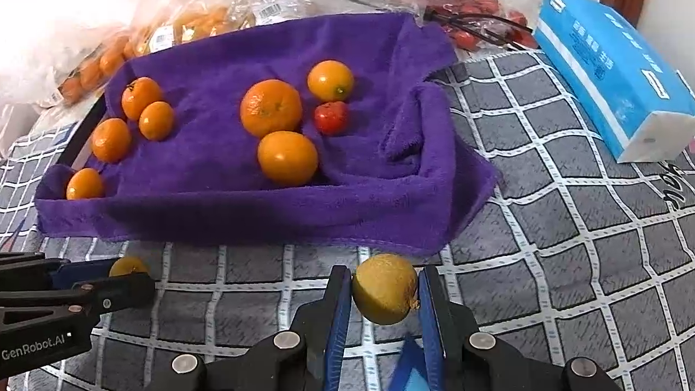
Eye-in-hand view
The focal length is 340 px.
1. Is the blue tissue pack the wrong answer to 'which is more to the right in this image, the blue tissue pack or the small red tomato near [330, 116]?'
no
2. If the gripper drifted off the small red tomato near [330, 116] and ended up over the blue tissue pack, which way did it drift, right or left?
right
